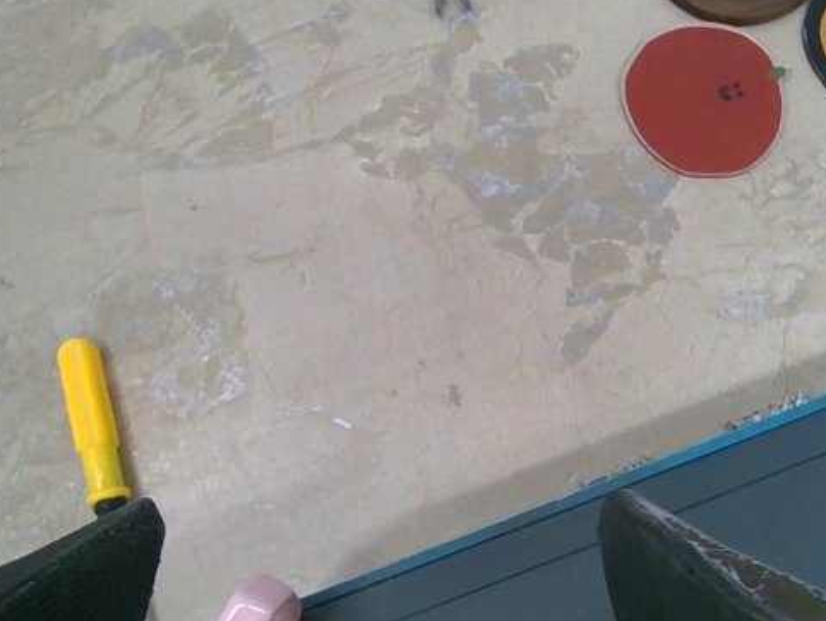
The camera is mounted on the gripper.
- Depth to the red coaster @ x=698, y=84, please. I need it in millimeters.
- Estimated at 371 mm.
- how far away is the yellow handle from the camera in this shot
I need it in millimeters.
- About 342 mm.
- Q: distance between the red coaster @ x=698, y=84 and the dark brown coaster @ x=748, y=6? I need it in millimeters.
- roughly 52 mm
